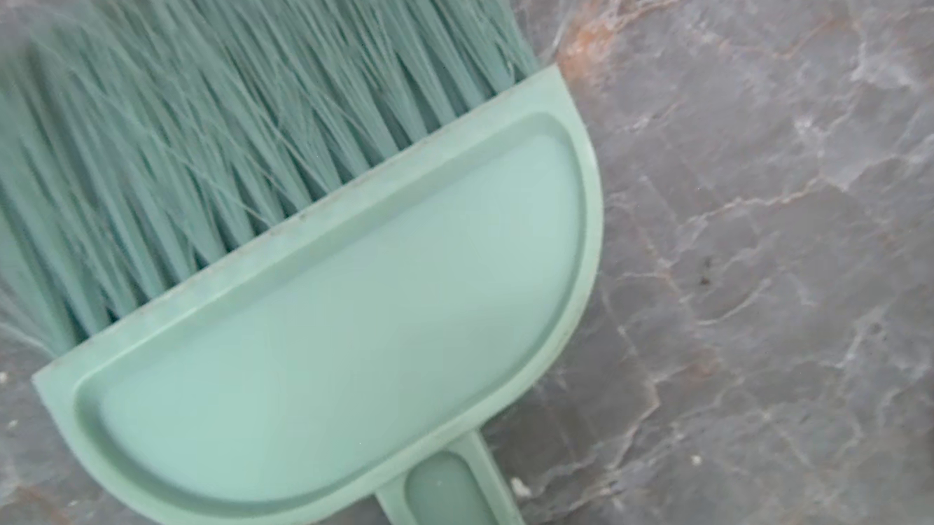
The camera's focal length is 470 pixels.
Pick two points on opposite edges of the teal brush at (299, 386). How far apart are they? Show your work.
Real size ≈ 10.8 cm
Edge pixels: (105, 487), (600, 230)
Size in pixels = √((600 − 105)² + (487 − 230)²) = 558 px
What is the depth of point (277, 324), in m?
0.095
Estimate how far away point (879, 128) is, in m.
0.105
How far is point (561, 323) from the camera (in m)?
0.094
